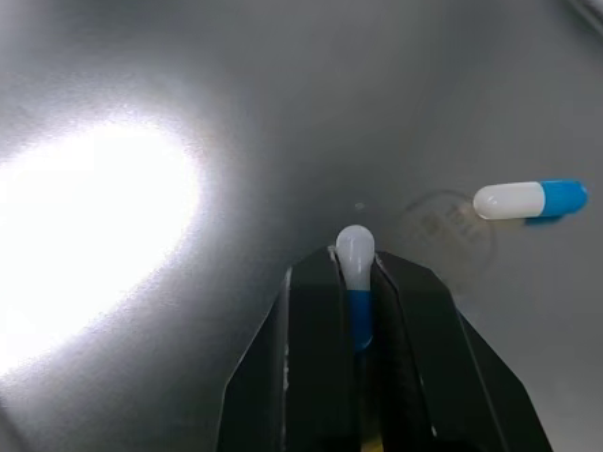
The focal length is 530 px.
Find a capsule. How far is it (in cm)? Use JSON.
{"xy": [549, 198], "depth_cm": 11.3}
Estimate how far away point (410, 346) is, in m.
0.07
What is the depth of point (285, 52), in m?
0.12
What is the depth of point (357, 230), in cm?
10.6
